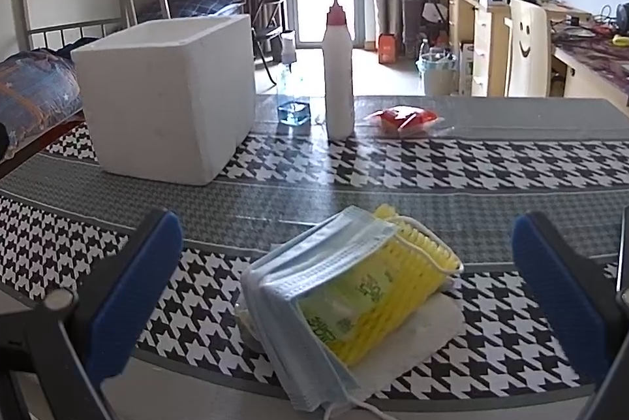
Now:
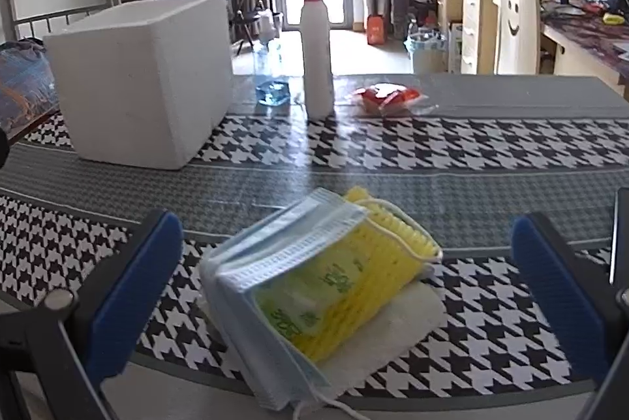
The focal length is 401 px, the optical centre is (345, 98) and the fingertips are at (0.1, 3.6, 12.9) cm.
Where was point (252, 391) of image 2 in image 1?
[287, 394]
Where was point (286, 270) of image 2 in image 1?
[325, 280]
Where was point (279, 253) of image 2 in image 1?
[318, 265]
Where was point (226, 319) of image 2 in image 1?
[268, 326]
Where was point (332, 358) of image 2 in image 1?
[362, 362]
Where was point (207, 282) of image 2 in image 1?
[251, 292]
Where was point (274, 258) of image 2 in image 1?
[314, 270]
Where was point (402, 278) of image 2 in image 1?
[427, 290]
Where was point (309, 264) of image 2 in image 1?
[346, 275]
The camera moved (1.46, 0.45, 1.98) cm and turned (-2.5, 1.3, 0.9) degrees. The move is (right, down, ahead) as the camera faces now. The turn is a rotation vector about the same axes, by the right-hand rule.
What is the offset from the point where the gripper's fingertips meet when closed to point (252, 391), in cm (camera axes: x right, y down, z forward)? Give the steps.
Match in image 1: (287, 394)
Lens distortion: too large to triangulate
Depth ~ 16.5 cm
Right of the camera ~ -4.9 cm
Down from the camera ~ 15.4 cm
From the fingertips = (right, down, depth) - fingertips = (-4.9, 15.4, 16.5) - (0.1, 3.6, 12.9) = (-5.0, 11.8, 3.6) cm
Would closing now pinch that exact spot? no
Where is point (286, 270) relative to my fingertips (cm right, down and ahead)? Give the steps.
Match in image 1: (325, 280)
Lens distortion: too large to triangulate
Depth ~ 16.8 cm
Right of the camera ~ -2.7 cm
Down from the camera ~ 7.7 cm
From the fingertips = (right, down, depth) - fingertips = (-2.7, 7.7, 16.8) - (0.1, 3.6, 12.9) = (-2.8, 4.1, 3.9) cm
Would closing now pinch that exact spot? no
